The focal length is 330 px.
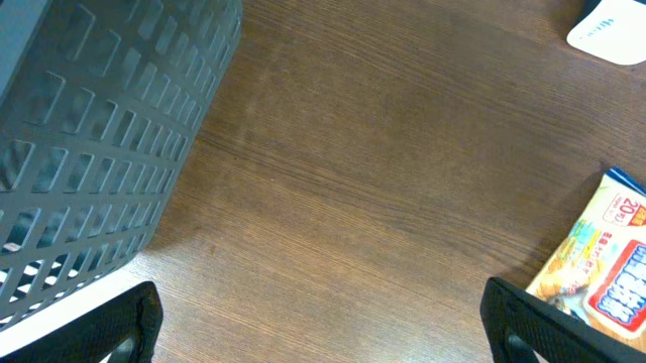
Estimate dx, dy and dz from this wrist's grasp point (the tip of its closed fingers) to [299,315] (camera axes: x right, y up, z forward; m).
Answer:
(-0.026, -0.120, 0.284)

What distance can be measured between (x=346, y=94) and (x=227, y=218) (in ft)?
0.677

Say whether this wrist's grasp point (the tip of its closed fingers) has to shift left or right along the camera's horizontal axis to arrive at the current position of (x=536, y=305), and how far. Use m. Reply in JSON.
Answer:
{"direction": "right", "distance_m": 0.051}

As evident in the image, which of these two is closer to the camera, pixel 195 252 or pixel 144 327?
pixel 144 327

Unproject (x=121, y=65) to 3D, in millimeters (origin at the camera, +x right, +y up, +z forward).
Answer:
(-122, 71, 197)

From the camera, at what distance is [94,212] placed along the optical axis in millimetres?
236

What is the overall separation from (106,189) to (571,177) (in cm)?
47.9

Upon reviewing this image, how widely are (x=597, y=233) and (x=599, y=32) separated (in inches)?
8.94

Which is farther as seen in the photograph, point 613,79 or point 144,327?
point 613,79

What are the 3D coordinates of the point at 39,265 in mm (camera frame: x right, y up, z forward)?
(-180, -53, 206)

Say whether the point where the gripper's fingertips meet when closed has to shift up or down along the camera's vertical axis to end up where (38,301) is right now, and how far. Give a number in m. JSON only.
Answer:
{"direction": "down", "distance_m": 0.047}

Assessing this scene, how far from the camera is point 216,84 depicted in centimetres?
37.9

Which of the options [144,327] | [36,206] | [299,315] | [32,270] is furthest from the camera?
[299,315]

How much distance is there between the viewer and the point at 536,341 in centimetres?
7.2

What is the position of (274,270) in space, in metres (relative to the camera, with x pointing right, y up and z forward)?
(-0.057, -0.103, 0.383)

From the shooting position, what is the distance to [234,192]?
390mm

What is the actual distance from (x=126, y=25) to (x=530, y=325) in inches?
9.03

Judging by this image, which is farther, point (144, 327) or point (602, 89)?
point (602, 89)

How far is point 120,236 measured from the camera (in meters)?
0.292

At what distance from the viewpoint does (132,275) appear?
1.258 feet

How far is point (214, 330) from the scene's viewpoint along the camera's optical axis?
0.379 meters

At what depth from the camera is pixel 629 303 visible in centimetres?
36.2

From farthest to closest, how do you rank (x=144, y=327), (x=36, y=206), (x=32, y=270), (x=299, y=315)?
(x=299, y=315)
(x=32, y=270)
(x=36, y=206)
(x=144, y=327)

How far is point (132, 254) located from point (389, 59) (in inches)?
14.47

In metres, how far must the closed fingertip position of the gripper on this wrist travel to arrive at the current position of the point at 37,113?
0.161

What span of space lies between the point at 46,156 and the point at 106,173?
6.0cm

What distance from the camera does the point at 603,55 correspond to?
0.391m
